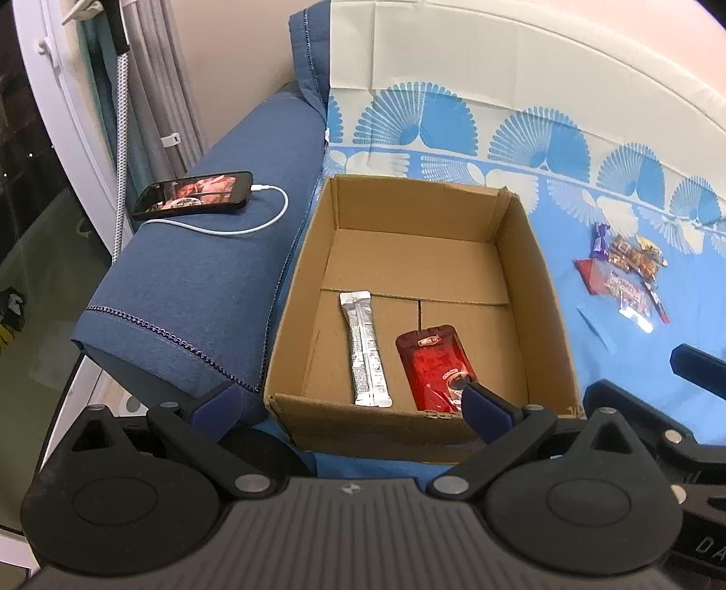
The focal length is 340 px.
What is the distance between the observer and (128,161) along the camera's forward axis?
658 millimetres

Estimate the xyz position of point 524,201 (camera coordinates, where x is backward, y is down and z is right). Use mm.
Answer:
(-621, -214, 357)

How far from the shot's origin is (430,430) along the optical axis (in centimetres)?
26.5

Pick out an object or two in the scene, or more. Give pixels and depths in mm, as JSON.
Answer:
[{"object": "open cardboard box", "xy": [536, 272], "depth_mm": 366}, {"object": "silver stick sachet", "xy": [365, 350], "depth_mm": 387}, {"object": "red coffee pouch", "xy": [434, 363], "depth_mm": 373}, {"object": "blue strip", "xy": [597, 327], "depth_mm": 428}, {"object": "phone", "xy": [195, 195], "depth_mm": 374}]

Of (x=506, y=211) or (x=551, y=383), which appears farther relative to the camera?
(x=506, y=211)

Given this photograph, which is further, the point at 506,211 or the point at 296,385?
the point at 506,211

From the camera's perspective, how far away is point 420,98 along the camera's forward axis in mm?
602

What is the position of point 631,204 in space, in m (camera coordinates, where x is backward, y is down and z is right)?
(-0.615, -0.253, 0.707)

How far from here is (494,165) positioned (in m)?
0.65

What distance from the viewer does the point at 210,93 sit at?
2.733 feet

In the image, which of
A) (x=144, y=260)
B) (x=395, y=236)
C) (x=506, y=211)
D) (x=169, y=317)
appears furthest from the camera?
(x=395, y=236)

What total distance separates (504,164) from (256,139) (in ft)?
1.69

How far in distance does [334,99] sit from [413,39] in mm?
219

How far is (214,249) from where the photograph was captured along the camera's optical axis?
0.34 m

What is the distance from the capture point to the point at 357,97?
62.0 centimetres

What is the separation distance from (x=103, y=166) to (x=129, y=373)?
873mm

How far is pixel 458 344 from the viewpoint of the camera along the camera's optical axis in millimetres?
393

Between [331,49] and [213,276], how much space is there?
55.8cm
